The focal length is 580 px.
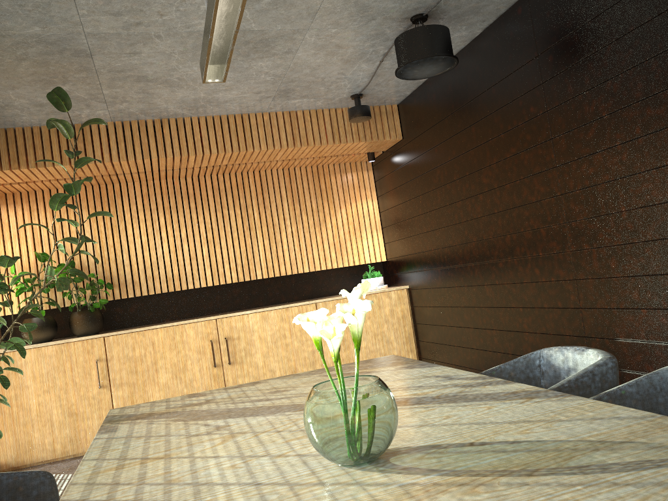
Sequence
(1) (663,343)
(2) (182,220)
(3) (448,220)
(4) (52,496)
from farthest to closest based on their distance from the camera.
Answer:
(2) (182,220) > (3) (448,220) > (1) (663,343) > (4) (52,496)

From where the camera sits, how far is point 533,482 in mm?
1418

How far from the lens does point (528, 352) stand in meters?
5.14

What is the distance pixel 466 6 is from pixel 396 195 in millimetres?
3111

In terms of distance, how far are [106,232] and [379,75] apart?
381 cm

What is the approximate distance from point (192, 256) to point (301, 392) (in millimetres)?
4653

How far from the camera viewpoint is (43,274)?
6.87 meters

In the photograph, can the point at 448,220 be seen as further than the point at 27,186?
No

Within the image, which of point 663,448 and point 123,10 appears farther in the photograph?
point 123,10

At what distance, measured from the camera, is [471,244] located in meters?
5.82

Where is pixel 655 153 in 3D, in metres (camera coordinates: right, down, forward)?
(1.99, -0.60, 3.58)

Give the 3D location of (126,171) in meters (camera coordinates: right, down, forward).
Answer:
(-2.37, -0.90, 6.60)

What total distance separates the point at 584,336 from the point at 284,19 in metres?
3.32

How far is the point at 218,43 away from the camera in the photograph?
10.6 ft

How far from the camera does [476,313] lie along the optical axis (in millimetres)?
5910

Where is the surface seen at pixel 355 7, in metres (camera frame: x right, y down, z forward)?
(0.16, -1.83, 4.36)

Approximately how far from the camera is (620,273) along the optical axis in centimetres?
397

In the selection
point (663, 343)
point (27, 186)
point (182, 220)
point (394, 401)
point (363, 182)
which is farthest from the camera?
point (363, 182)

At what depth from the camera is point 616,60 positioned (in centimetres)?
378

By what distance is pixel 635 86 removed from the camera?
3655 mm

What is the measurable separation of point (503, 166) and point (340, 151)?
2.60m

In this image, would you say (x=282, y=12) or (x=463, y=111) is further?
(x=463, y=111)

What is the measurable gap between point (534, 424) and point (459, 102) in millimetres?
4357
